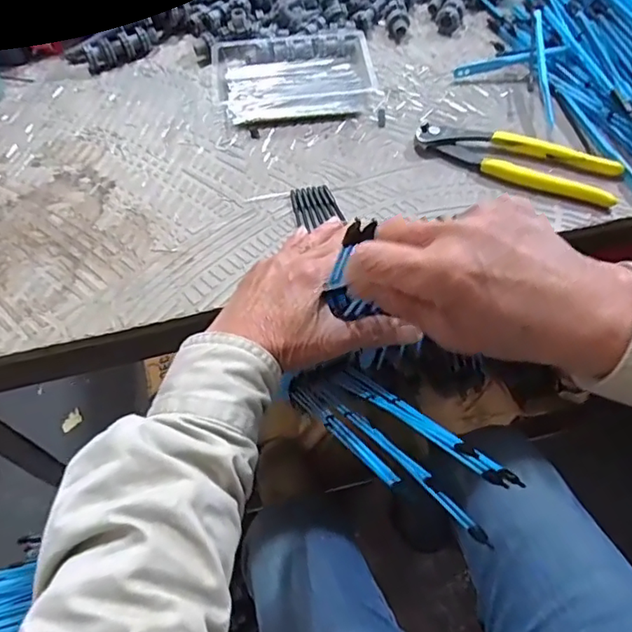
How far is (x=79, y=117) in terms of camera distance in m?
0.513

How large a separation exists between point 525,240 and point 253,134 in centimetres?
31.6

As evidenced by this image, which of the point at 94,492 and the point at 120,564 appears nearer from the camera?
the point at 120,564

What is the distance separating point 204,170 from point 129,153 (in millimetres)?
74

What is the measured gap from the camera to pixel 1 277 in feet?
1.354

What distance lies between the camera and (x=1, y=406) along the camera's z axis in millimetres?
1029

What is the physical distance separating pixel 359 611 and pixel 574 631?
174mm

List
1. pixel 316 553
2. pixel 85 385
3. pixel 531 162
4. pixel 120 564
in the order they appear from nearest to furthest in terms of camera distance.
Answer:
1. pixel 120 564
2. pixel 531 162
3. pixel 316 553
4. pixel 85 385

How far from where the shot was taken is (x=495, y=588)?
0.500 metres

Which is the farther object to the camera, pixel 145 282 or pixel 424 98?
pixel 424 98

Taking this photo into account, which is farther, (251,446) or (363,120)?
(363,120)

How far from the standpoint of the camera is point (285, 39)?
52.9 centimetres

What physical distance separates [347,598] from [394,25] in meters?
0.547

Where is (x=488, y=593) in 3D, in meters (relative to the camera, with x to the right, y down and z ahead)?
(0.161, 0.259, 0.512)

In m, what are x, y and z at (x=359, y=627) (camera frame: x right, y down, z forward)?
(0.037, 0.262, 0.461)

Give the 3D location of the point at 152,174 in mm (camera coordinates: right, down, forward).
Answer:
(-140, -122, 468)

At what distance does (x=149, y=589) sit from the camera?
22.4 cm

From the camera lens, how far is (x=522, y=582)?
1.579ft

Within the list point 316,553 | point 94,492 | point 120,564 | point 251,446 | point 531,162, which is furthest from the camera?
point 316,553

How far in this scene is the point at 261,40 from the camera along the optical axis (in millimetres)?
525

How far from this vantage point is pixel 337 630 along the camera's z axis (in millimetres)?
453

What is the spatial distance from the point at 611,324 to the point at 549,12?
41.4 cm

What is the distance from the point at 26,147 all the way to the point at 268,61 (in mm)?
238
